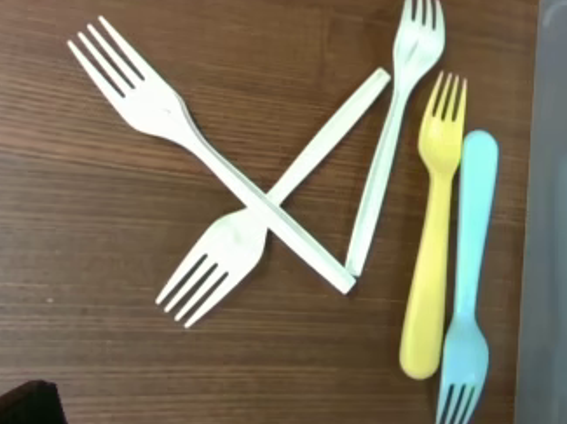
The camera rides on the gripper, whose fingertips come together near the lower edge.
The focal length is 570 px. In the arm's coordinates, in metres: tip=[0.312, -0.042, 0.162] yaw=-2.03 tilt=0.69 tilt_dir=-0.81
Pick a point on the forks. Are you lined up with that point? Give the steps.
Forks: at (431, 250)
Going straight down, the gripper lands at: (228, 348)
Error right in the image ≈ 0.100 m
Error up in the image ≈ 0.048 m
Image right, in the arm's axes = (cos(yaw), sin(yaw)) = (cos(-2.03), sin(-2.03)) = (-0.443, -0.896)
Image up, in the arm's axes = (-sin(yaw), cos(yaw)) = (0.896, -0.443)
Move = error right * image right + error up * image up = 0.100 * (-0.443, -0.896) + 0.048 * (0.896, -0.443) = (-0.001, -0.111) m
New position = tip + move = (0.312, -0.042) + (-0.001, -0.111) = (0.311, -0.153) m
Distance to move = sqrt((-0.001)^2 + (-0.111)^2) = 0.111 m
Lined up (within 0.02 m)? 0.111 >= 0.02, so no
